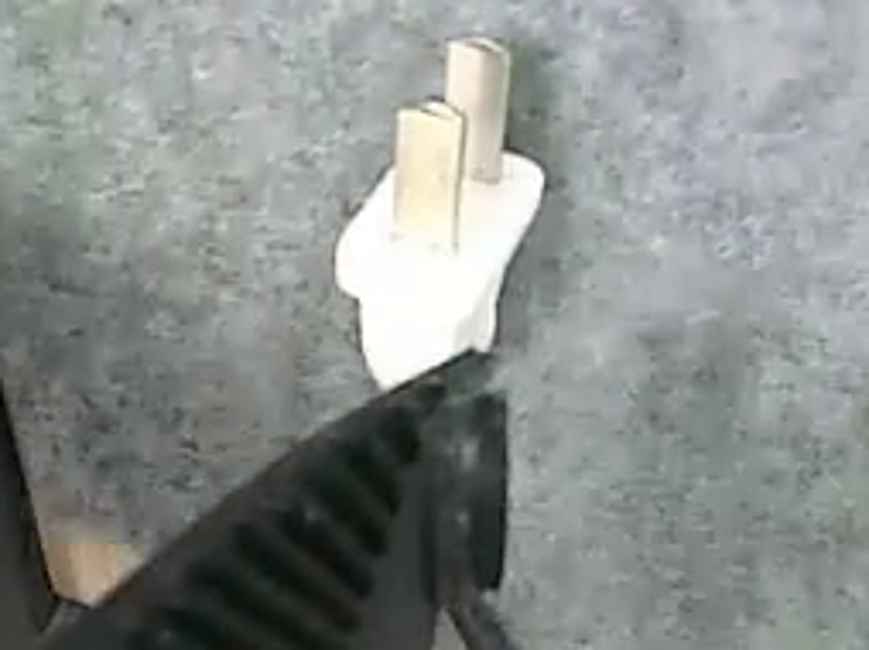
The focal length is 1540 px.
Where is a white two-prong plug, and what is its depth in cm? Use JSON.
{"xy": [429, 244], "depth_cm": 15.3}
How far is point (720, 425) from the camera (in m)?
0.172
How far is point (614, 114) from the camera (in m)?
0.159
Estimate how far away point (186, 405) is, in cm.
16.9
